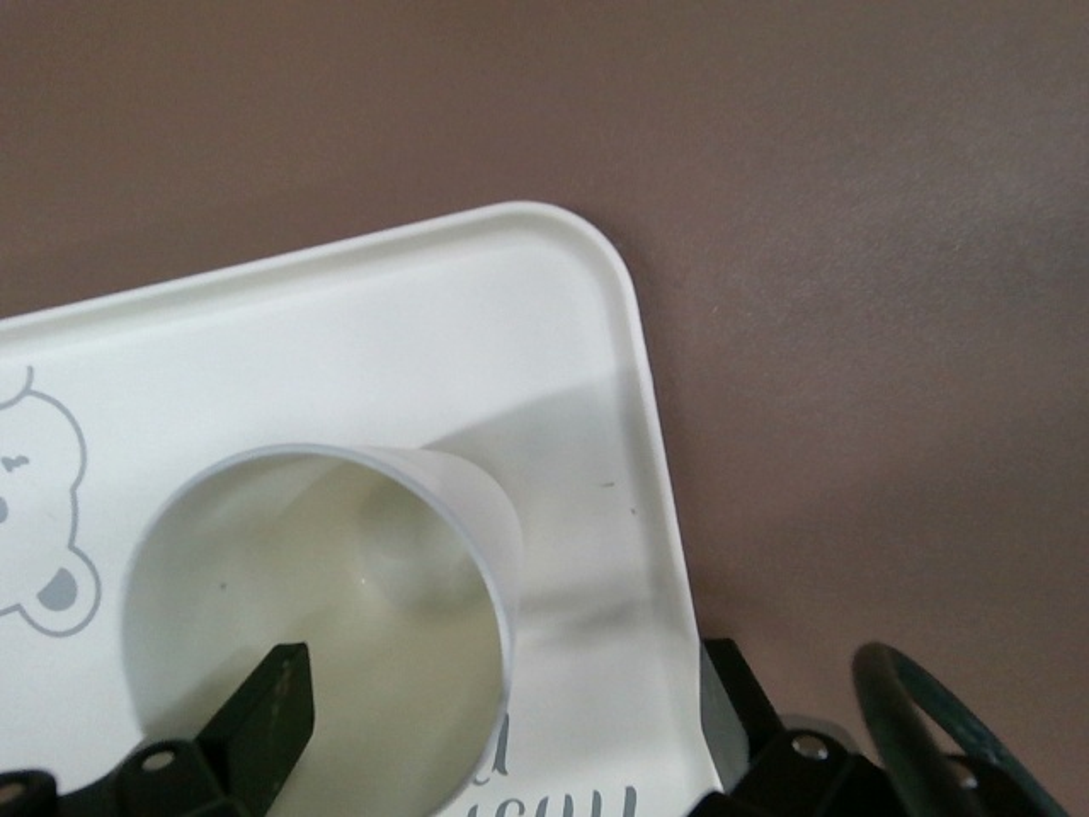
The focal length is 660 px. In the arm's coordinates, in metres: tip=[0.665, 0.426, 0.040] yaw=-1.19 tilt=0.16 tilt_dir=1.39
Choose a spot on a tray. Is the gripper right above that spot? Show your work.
Tray: at (478, 336)
Going straight down, the gripper lands at: (505, 650)
Offset right in the picture ≈ -0.014 m
Offset up in the picture ≈ 0.082 m
Picture right, in the arm's axes = (cos(yaw), sin(yaw)) = (cos(-1.19), sin(-1.19)) = (0.372, -0.928)
Picture up, in the arm's axes = (-sin(yaw), cos(yaw)) = (0.928, 0.372)
Move = offset right × picture right + offset up × picture up = -0.014 × (0.372, -0.928) + 0.082 × (0.928, 0.372) = (0.071, 0.043) m
Goal = tip + move = (0.665, 0.426) + (0.071, 0.043) = (0.736, 0.469) m
Length of the move = √(0.071² + 0.043²) = 0.083 m
Lined up (within 0.02 m)? 0.083 ≥ 0.02, so no
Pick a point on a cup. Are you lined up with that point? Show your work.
Cup: at (376, 557)
Going straight down, the gripper lands at: (505, 650)
Offset right in the picture ≈ -0.046 m
Offset up in the picture ≈ 0.015 m
Picture right, in the arm's axes = (cos(yaw), sin(yaw)) = (cos(-1.19), sin(-1.19)) = (0.372, -0.928)
Picture up, in the arm's axes = (-sin(yaw), cos(yaw)) = (0.928, 0.372)
Move = offset right × picture right + offset up × picture up = -0.046 × (0.372, -0.928) + 0.015 × (0.928, 0.372) = (-0.003, 0.048) m
Goal = tip + move = (0.665, 0.426) + (-0.003, 0.048) = (0.662, 0.474) m
Length of the move = √((-0.003)² + 0.048²) = 0.048 m
Lined up (within 0.02 m)? 0.048 ≥ 0.02, so no
